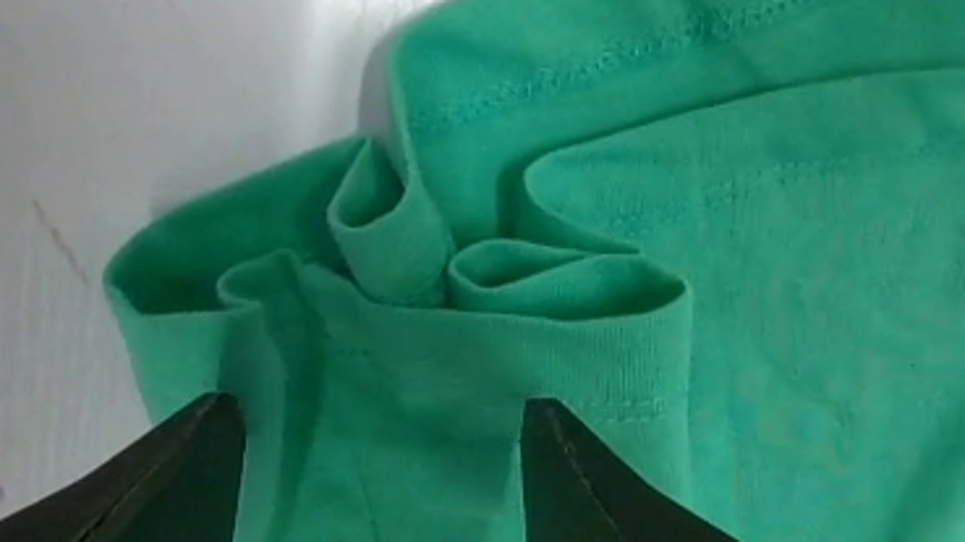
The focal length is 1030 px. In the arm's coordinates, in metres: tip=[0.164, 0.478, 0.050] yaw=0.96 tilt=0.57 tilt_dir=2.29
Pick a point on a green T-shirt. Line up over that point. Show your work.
Green T-shirt: at (822, 179)
Where the gripper would land: (364, 369)
Offset right in the image ≈ 0.082 m
Offset up in the image ≈ 0.028 m
Image right, in the arm's axes = (cos(yaw), sin(yaw)) = (cos(0.96), sin(0.96)) = (0.574, 0.819)
Image up, in the arm's axes = (-sin(yaw), cos(yaw)) = (-0.819, 0.574)
Move = offset right × image right + offset up × image up = 0.082 × (0.574, 0.819) + 0.028 × (-0.819, 0.574) = (0.024, 0.083) m
New position = tip + move = (0.164, 0.478) + (0.024, 0.083) = (0.188, 0.561) m
Distance to move = √(0.024² + 0.083²) = 0.086 m
Lined up to begin with (within 0.02 m)? 0.086 ≥ 0.02, so no
